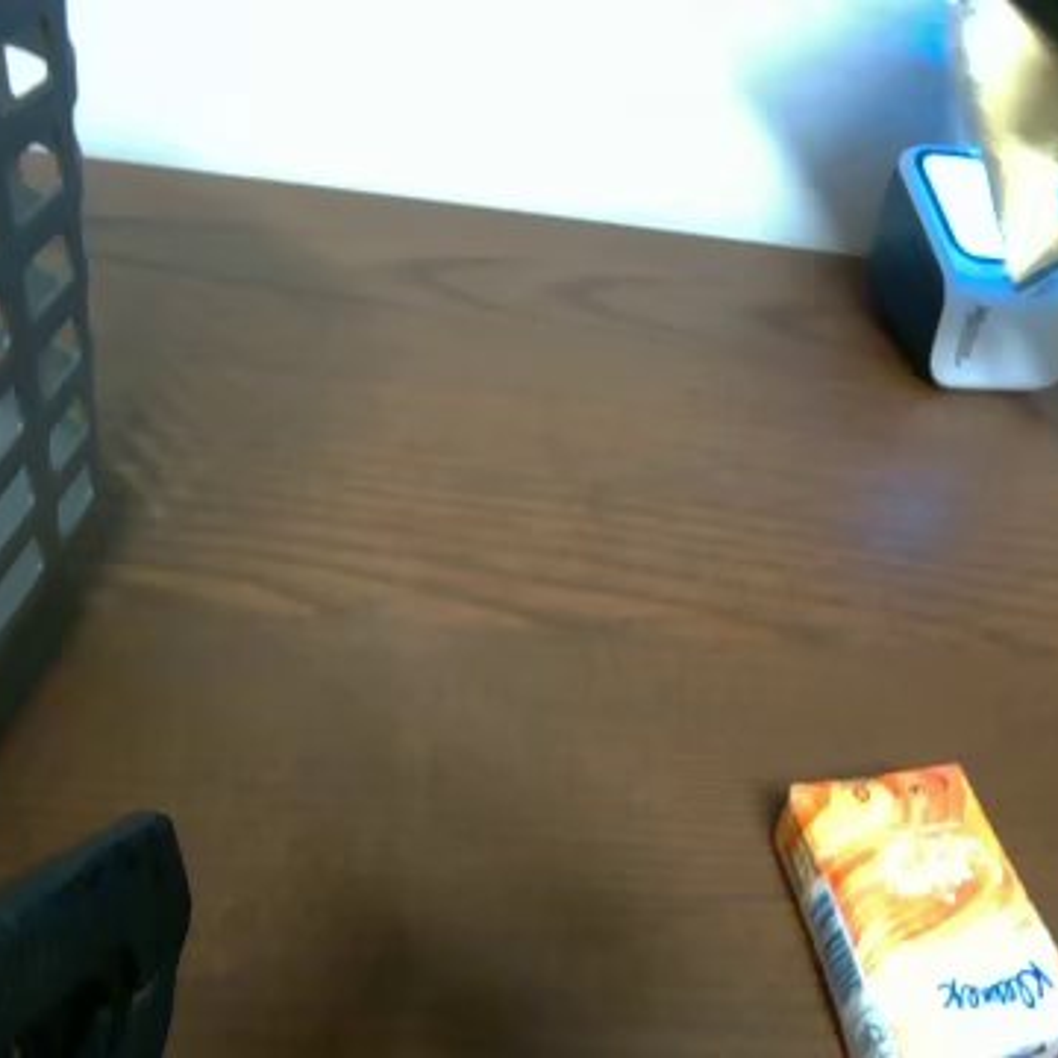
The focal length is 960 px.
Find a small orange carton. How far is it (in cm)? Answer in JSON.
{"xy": [950, 980], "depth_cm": 22.6}
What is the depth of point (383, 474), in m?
0.372
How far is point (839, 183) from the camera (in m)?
0.596
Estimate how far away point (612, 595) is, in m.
0.343
